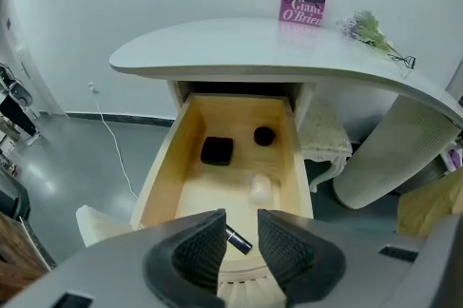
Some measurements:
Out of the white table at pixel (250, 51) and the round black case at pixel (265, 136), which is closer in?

The white table.

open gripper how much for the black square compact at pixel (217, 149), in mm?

Around 69 millimeters.

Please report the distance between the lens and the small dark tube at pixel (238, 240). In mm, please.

Around 205 millimeters.

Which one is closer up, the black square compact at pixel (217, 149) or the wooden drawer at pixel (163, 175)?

The wooden drawer.

